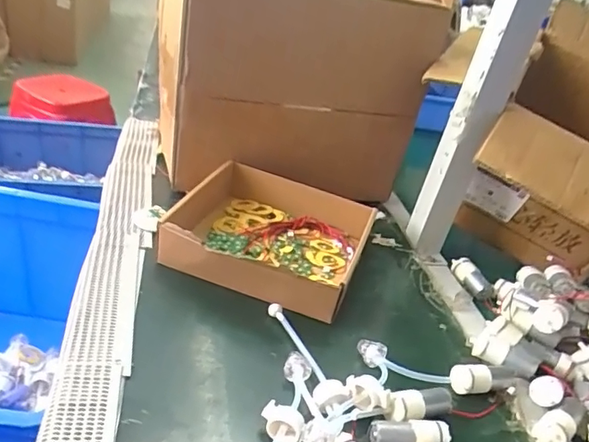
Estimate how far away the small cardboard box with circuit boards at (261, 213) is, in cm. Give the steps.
Endpoints: (166, 212), (353, 274)
Real span ~ 23.7 cm
Span in the image = sqrt((353 - 166)**2 + (274 - 212)**2) = 197 px
Focal length ~ 510 px
Distance from the camera = focal length * real span / span in the image = 510 * 23.7 / 197 = 61.4 cm
